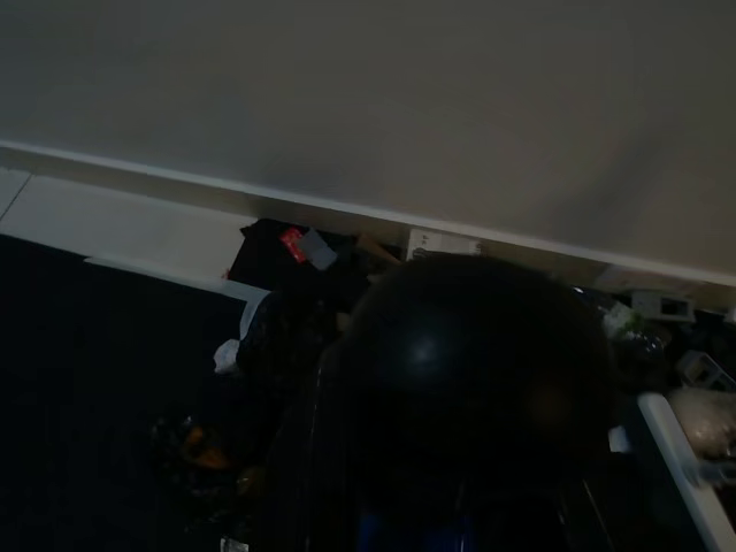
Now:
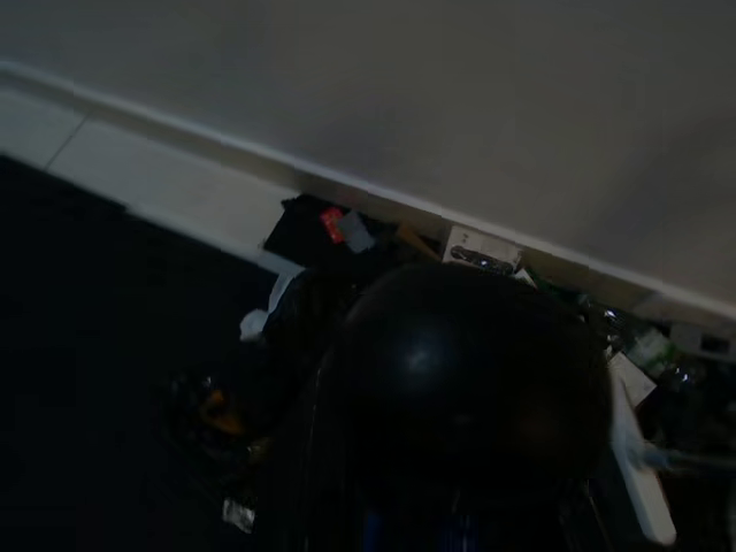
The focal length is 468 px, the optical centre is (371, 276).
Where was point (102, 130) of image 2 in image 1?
[51, 184]
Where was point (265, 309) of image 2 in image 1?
[237, 338]
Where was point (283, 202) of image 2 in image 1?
[242, 230]
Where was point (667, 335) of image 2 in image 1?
[629, 304]
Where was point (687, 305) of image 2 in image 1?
[644, 273]
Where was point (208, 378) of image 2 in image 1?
[188, 418]
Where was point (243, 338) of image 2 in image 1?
[218, 370]
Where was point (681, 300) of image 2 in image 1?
[637, 269]
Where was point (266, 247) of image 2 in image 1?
[230, 277]
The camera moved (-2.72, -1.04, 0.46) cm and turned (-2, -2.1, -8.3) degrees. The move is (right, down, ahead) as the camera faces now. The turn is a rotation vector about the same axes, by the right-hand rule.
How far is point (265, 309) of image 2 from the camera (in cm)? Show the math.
In image 1: (237, 338)
Lens distortion: small
Corrected for the turn = (237, 338) rotated by (2, 2.1, 8.3) degrees = (249, 303)
Shift in x = 249 - 265 = -16 px
Pixels from centre = 249 - 371 = -122 px
Depth = (focal length × move right - pixels from centre × move ahead) / shift = (468 × (-2.72) - (-122) × 0.46) / (-16) = (-1272.96 - (-56.12)) / (-16) = -1216.84 / (-16) = 76.1 cm
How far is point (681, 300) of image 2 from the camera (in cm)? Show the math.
In image 1: (637, 269)
Lens distortion: small
Corrected for the turn = (637, 269) rotated by (2, 2.1, 8.3) degrees = (659, 293)
Shift in x = 659 - 681 = -22 px
Pixels from centre = 659 - 371 = 288 px
Depth = (focal length × move right - pixels from centre × move ahead) / shift = (468 × (-2.72) - 288 × 0.46) / (-22) = (-1272.96 - 132.48) / (-22) = -1405.44 / (-22) = 63.9 cm
